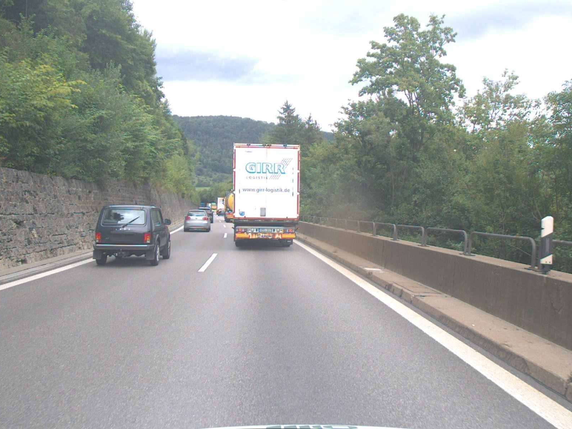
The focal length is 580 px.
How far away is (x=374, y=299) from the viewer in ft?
34.5

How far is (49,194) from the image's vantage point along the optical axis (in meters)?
17.8

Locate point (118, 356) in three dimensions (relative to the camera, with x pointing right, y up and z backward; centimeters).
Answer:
(-178, -143, -612)

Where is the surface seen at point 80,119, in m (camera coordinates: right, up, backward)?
(-7.87, 3.48, -22.09)

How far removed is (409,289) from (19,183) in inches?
430

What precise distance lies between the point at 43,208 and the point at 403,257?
34.8 ft

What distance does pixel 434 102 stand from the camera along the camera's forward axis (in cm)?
2916

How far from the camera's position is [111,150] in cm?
2373

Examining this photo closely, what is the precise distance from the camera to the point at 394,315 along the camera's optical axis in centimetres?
873

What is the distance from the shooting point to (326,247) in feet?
74.4

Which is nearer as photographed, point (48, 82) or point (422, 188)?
point (48, 82)

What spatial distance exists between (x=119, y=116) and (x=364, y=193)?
21606mm

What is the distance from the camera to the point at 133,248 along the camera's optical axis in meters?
14.2

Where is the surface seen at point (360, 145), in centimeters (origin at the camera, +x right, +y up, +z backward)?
(525, 462, -4059)

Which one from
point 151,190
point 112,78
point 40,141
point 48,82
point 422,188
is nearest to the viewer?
point 40,141

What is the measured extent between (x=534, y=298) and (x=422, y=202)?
865 inches

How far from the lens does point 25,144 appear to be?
16429 millimetres

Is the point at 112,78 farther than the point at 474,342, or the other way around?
the point at 112,78

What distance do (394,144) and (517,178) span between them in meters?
17.5

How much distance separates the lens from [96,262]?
14.9 m

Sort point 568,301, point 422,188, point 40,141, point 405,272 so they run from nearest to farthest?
1. point 568,301
2. point 405,272
3. point 40,141
4. point 422,188

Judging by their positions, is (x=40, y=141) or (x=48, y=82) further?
(x=48, y=82)

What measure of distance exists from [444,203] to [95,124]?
48.8ft
